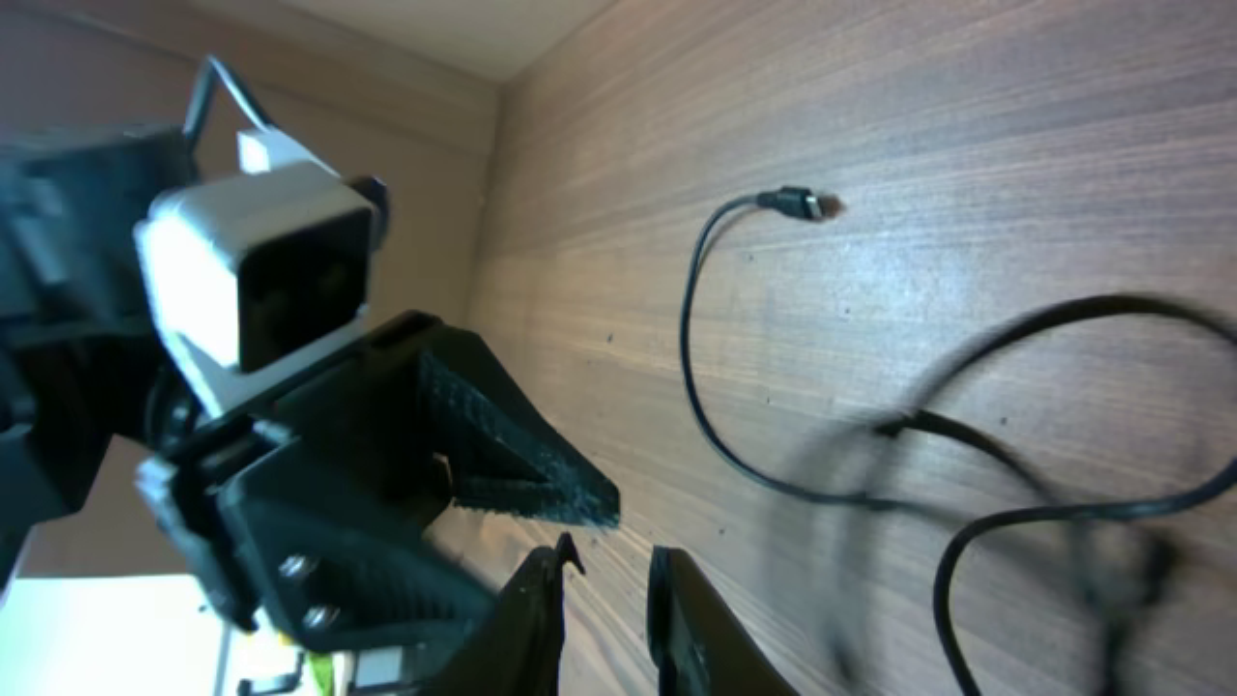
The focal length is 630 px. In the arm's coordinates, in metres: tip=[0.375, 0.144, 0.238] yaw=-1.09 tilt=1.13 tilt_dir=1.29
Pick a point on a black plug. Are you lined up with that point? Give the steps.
Black plug: pixel (797, 202)
Spot straight below the gripper: (1186, 540)
Offset right in the image ≈ -0.164 m
Offset up in the image ≈ 0.205 m
Image right, in the arm's axes = (cos(yaw), sin(yaw)) = (cos(-1.09), sin(-1.09)) = (0.462, -0.887)
Image up, in the arm's axes = (-sin(yaw), cos(yaw)) = (0.887, 0.462)
Move = offset right × image right + offset up × image up = -0.164 × (0.462, -0.887) + 0.205 × (0.887, 0.462) = (0.106, 0.240) m
New position = tip + move = (0.375, 0.144) + (0.106, 0.240) = (0.481, 0.384) m
Length of the move = √(0.106² + 0.240²) = 0.262 m
Lined up (within 0.02 m)? 0.262 ≥ 0.02, so no
